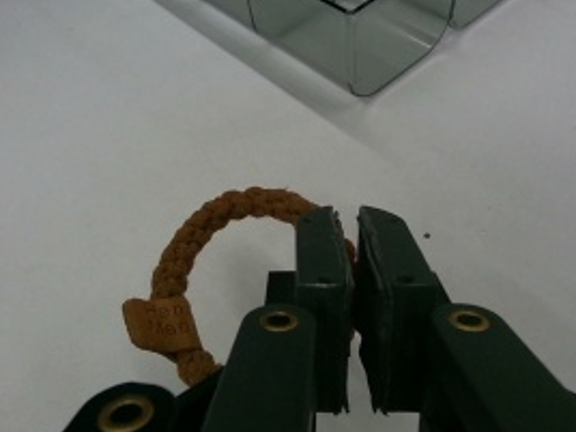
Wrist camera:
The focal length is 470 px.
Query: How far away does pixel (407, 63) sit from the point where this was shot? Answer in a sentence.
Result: It's 19.6cm away.
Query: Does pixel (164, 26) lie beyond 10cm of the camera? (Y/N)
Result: Y.
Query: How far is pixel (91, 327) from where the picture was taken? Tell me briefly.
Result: Roughly 14.9cm from the viewpoint.
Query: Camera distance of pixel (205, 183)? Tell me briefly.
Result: Roughly 17.6cm from the viewpoint.
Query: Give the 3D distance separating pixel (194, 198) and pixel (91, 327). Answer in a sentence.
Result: It's about 5.5cm.
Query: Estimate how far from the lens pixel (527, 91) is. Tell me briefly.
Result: Looks like 18.2cm.
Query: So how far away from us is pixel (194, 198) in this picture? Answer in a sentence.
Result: I'd say 17.3cm.
